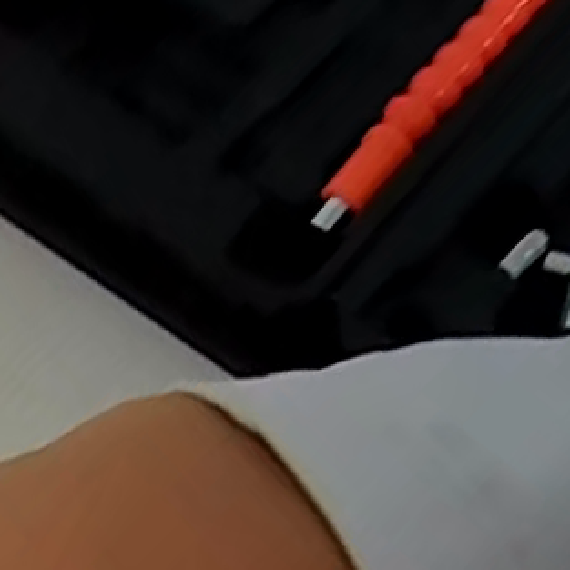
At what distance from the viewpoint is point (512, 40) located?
0.371 meters

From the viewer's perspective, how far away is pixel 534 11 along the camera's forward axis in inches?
14.97

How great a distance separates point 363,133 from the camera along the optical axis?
357 mm

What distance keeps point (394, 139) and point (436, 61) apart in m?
0.039

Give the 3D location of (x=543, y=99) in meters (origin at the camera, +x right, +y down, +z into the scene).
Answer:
(0.074, -0.053, 0.354)

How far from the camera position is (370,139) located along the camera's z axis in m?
0.353

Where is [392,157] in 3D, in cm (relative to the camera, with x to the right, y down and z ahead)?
(3.0, -3.6, 34.2)

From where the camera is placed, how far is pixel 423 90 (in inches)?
14.17

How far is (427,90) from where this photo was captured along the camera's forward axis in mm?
359

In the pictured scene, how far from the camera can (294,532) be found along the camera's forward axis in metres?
0.122

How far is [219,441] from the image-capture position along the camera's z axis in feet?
0.444

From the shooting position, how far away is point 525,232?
35.0 centimetres

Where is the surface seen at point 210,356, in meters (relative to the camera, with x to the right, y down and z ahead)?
(-0.022, 0.021, 0.345)
